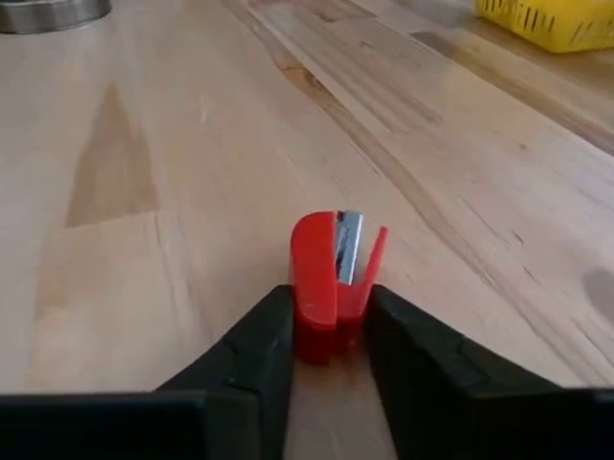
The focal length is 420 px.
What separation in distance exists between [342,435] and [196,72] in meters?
0.202

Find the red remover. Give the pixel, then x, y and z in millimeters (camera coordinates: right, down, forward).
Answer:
[331, 277], at (6, 11, 95)

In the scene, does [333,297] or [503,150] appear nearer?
[333,297]

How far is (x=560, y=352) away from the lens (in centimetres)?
10.8

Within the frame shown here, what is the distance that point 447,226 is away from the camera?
14.2cm

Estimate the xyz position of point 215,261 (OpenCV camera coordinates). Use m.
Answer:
(-0.028, 0.009, 0.124)

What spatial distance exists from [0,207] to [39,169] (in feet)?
0.075

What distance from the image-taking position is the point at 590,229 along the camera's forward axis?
0.479 ft

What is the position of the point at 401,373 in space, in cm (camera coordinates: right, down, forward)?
(1.8, 2.8, 8.0)

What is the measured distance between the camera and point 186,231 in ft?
0.434

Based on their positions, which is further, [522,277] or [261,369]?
[522,277]

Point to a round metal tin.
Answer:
(36, 10)

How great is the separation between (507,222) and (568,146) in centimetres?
7.4

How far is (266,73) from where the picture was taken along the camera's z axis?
229mm

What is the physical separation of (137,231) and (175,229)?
0.040 feet

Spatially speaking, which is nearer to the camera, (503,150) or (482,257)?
(482,257)

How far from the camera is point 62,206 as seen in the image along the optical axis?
0.453ft

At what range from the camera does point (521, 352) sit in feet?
0.352

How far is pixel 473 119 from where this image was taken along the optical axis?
0.665ft
